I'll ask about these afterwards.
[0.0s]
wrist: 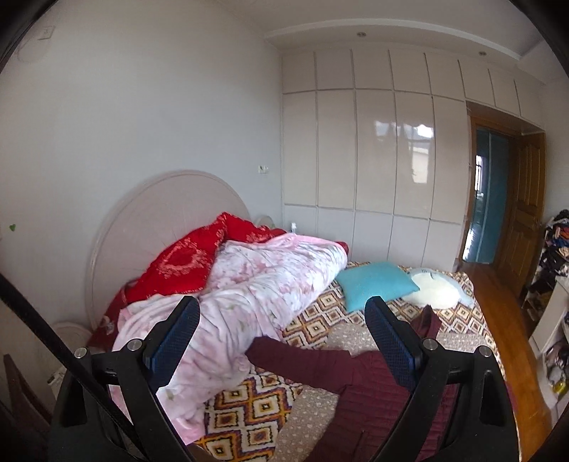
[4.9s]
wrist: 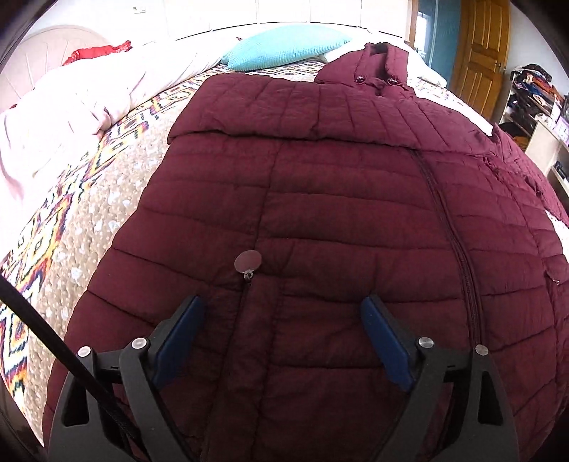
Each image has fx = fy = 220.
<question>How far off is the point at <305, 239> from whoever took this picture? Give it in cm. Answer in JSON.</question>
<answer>{"estimate_cm": 13}</answer>
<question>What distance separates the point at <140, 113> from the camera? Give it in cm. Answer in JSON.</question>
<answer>{"estimate_cm": 40}</answer>
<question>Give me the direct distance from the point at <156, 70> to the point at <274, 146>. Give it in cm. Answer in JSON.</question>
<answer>{"estimate_cm": 57}</answer>
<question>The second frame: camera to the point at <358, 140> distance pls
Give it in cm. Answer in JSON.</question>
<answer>{"estimate_cm": 19}</answer>
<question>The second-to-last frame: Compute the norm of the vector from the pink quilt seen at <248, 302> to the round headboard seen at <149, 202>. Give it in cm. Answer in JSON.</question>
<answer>{"estimate_cm": 74}</answer>
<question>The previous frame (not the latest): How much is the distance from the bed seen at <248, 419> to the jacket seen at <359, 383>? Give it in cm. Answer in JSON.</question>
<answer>{"estimate_cm": 38}</answer>
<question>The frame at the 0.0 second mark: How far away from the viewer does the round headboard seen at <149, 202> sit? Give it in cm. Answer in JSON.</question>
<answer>{"estimate_cm": 99}</answer>
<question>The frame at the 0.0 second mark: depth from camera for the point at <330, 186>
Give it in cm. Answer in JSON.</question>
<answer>{"estimate_cm": 224}</answer>
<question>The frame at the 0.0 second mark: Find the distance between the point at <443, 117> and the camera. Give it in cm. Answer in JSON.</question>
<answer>{"estimate_cm": 149}</answer>
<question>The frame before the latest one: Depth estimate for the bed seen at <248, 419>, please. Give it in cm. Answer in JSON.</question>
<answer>{"estimate_cm": 51}</answer>
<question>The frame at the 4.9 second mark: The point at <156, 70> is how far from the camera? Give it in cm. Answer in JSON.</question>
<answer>{"estimate_cm": 41}</answer>
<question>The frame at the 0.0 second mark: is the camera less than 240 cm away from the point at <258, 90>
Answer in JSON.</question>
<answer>{"estimate": true}</answer>
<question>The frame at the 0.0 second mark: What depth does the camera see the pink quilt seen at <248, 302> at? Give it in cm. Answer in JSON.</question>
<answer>{"estimate_cm": 80}</answer>
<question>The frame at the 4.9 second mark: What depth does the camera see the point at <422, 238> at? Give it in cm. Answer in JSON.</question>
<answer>{"estimate_cm": 13}</answer>
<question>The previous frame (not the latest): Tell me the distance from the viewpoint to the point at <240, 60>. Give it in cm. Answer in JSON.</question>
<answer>{"estimate_cm": 144}</answer>
